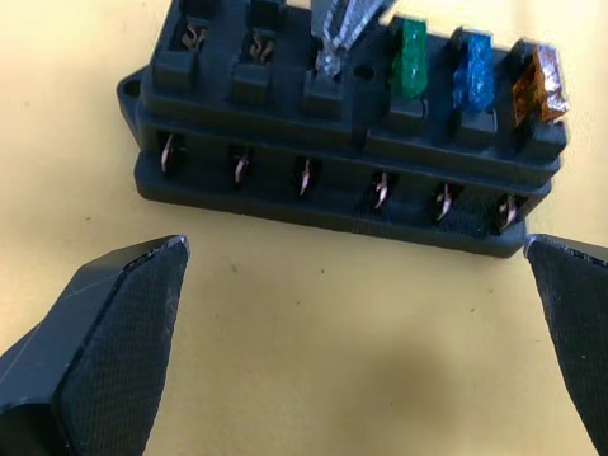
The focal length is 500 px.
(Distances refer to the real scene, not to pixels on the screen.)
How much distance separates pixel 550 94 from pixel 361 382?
0.246ft

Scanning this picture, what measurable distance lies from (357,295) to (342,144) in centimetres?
3.6

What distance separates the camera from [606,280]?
7.6 centimetres

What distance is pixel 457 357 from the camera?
11.5cm

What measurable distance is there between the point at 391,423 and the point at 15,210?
0.327 ft

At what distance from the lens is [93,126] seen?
133 mm

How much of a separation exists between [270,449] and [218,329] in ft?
0.089

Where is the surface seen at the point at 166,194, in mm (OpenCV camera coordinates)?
(-33, -8, 121)

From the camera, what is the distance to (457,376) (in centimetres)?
11.2

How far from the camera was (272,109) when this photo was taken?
106 millimetres

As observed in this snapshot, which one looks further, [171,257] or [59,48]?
[59,48]

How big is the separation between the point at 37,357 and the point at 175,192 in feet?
0.205

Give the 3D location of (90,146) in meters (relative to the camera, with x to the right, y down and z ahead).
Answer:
(-0.056, -0.021, 0.130)

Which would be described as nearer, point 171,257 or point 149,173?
point 171,257

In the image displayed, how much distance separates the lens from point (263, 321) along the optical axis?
11.4cm

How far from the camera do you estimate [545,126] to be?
0.350ft

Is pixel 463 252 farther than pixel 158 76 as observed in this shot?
Yes

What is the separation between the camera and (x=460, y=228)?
0.406ft

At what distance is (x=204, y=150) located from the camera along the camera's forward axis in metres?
0.114

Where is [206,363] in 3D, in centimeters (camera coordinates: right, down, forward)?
(-2.1, 2.9, 10.8)

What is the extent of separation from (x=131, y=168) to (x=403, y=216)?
71 mm
